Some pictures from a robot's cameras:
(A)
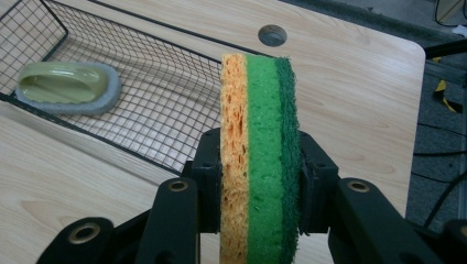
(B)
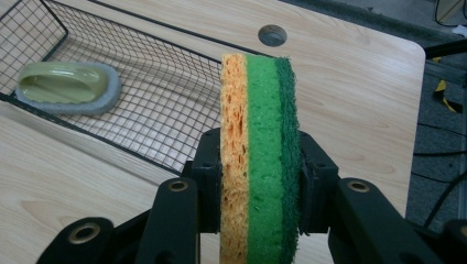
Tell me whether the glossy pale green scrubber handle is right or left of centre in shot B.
Left
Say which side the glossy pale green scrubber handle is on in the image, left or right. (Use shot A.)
Left
